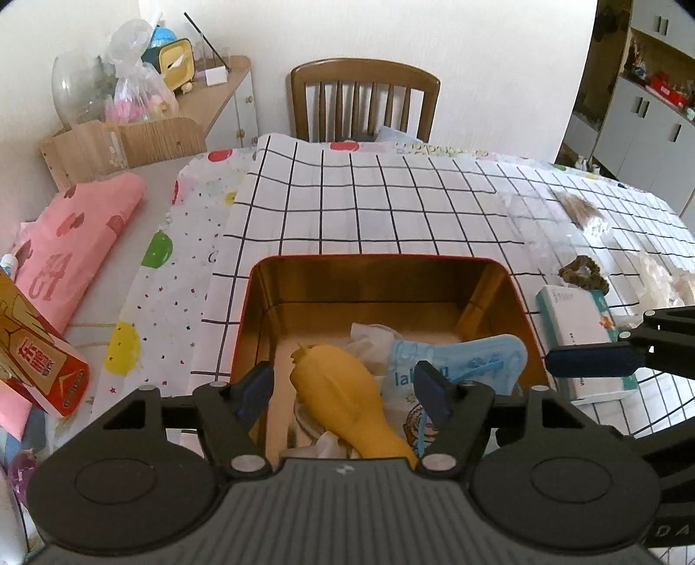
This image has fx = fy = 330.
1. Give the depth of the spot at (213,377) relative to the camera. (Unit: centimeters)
Around 22.0 centimeters.
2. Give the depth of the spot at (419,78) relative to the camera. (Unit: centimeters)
Around 77.8 centimeters.
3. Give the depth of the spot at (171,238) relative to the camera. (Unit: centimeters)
Around 31.4 centimeters.
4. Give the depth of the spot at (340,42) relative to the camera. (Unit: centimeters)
Around 79.6 centimeters.
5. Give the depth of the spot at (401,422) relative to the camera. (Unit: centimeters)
Around 17.4 centimeters.
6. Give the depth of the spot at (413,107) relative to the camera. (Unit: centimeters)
Around 89.2 centimeters.
